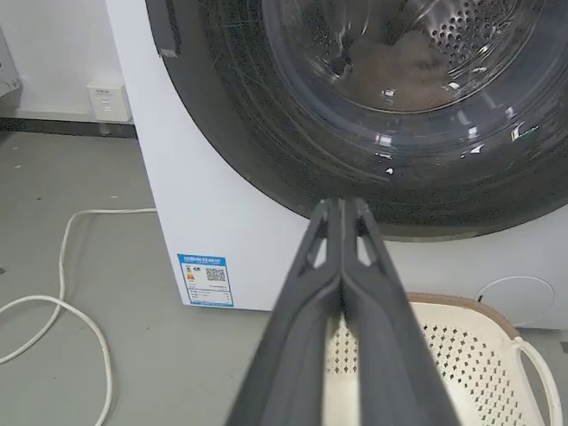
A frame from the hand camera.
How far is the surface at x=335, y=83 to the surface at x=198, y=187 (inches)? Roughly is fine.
Somewhere around 8 inches.

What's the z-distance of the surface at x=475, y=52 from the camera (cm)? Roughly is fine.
Somewhere near 42 centimeters.

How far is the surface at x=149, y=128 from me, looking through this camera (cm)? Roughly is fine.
Depth: 50 centimeters.

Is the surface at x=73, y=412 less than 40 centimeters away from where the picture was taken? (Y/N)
N

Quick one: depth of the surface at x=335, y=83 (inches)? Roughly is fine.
The camera is 18 inches from the surface at x=335, y=83.

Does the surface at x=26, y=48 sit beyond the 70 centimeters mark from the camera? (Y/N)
Y

